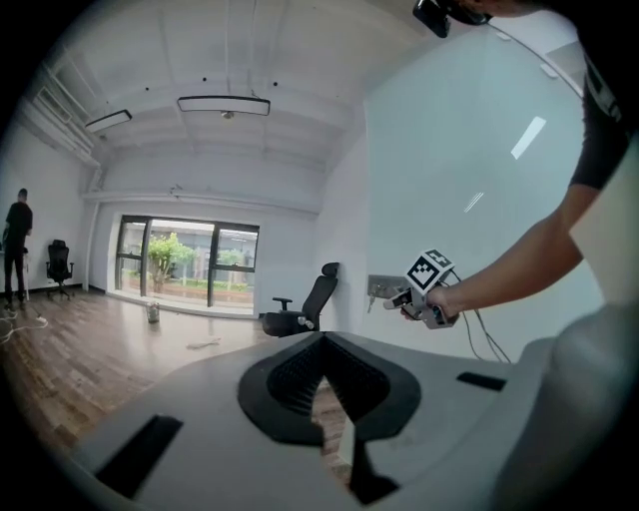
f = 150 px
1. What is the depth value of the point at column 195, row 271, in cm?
Roughly 243.5 cm.
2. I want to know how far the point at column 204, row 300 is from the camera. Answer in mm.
It's 2464 mm away.
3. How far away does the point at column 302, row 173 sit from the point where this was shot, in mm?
It's about 2721 mm away.
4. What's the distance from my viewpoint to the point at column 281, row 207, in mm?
It's about 2415 mm away.
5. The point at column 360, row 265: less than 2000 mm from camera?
yes
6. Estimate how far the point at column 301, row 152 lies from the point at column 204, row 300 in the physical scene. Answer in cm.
Approximately 349.1 cm.
